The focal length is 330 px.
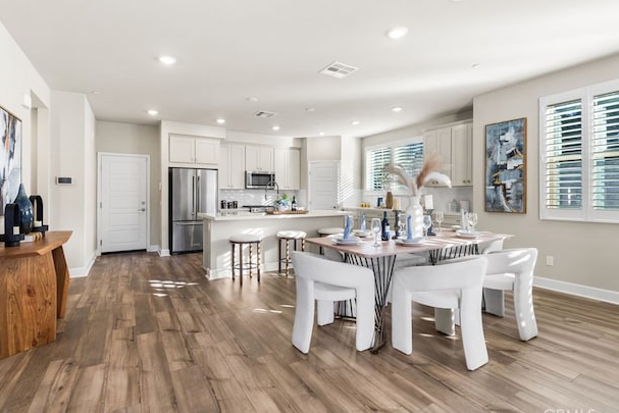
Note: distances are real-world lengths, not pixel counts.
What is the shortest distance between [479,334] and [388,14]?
2521 millimetres

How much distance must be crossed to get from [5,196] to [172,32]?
2.05 metres

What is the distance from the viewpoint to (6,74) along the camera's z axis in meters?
2.90

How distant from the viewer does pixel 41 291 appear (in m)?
2.52

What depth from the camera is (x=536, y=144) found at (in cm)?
411

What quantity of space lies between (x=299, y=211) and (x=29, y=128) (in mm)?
3671

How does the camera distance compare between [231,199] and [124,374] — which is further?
[231,199]

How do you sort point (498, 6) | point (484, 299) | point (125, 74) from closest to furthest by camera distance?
point (498, 6) → point (484, 299) → point (125, 74)

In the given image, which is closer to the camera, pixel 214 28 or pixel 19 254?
pixel 19 254

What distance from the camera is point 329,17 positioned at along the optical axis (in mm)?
2700

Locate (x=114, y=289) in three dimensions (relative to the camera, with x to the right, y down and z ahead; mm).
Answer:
(-2467, 1046, 4124)

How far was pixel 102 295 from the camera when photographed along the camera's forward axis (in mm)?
3864

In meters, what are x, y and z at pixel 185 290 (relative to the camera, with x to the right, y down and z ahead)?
(-1.57, 1.05, 4.11)

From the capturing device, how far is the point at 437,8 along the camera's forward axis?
2.56 meters

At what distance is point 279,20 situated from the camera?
274 centimetres

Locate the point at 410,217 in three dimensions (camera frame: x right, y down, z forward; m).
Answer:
(0.87, 0.10, 2.84)

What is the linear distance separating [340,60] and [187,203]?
4.36m

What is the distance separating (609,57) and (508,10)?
1844 millimetres

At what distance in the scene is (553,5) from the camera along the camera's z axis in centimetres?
254

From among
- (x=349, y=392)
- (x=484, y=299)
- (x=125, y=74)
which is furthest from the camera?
(x=125, y=74)

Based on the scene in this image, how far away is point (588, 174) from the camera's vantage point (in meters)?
3.66

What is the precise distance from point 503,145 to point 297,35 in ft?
10.4

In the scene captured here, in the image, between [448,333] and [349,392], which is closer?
[349,392]
